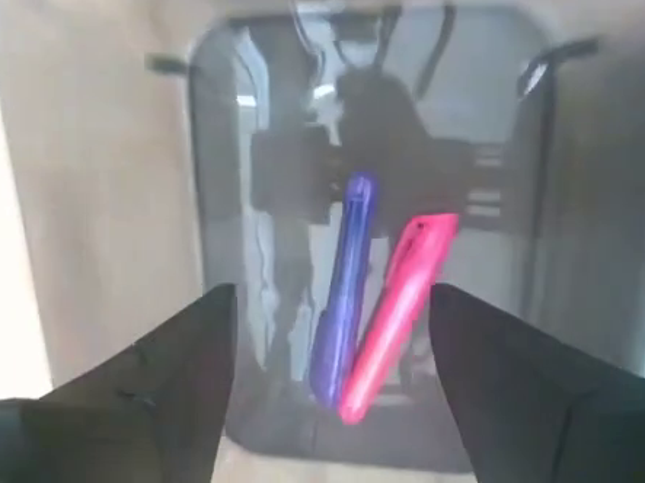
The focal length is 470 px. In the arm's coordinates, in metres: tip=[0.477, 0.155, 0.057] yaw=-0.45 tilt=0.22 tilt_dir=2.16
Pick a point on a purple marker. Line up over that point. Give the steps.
Purple marker: pixel (338, 282)
Where the gripper would land: (354, 236)
Offset right in the picture: about -0.005 m
Offset up in the picture: about -0.018 m
Picture right, in the arm's axes = (cos(yaw), sin(yaw)) = (cos(-0.45), sin(-0.45)) = (0.900, -0.435)
Picture up, in the arm's axes = (-sin(yaw), cos(yaw)) = (0.435, 0.900)
Move = offset right * picture right + offset up * picture up = -0.005 * (0.900, -0.435) + (-0.018) * (0.435, 0.900) = (-0.012, -0.014) m
New position = tip + move = (0.477, 0.155) + (-0.012, -0.014) = (0.465, 0.141) m
Distance to move = sqrt((-0.012)^2 + (-0.014)^2) = 0.018 m
Already lined up (within 0.02 m)? 0.018 < 0.02, so yes
